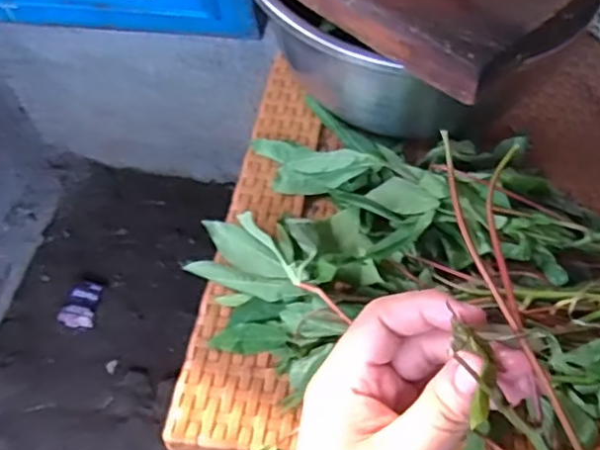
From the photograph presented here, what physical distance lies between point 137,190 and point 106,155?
0.329 feet

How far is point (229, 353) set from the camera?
478 mm

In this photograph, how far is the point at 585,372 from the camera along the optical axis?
1.382ft

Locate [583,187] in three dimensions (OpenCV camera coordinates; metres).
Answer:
(0.260, -0.034, 0.553)

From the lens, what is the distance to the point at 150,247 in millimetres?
1436

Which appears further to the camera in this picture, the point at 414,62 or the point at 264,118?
the point at 264,118

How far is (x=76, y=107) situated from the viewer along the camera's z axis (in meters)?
1.404

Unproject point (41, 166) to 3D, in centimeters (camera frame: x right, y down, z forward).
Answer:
(-54.3, -12.2, 147.7)

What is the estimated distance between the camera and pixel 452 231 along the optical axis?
0.498 meters

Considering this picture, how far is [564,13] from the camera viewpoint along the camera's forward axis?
1.546ft

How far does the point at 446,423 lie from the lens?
0.252 meters

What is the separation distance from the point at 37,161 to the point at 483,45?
124.8cm

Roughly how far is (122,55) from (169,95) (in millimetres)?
114

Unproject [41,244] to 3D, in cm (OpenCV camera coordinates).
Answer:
(-51.6, 4.4, 139.7)

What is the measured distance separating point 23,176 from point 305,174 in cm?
104.4

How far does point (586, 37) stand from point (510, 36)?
29.9cm

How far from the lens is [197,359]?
0.480 metres

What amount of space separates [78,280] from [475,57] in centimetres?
113.6

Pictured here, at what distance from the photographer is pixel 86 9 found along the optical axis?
0.786m
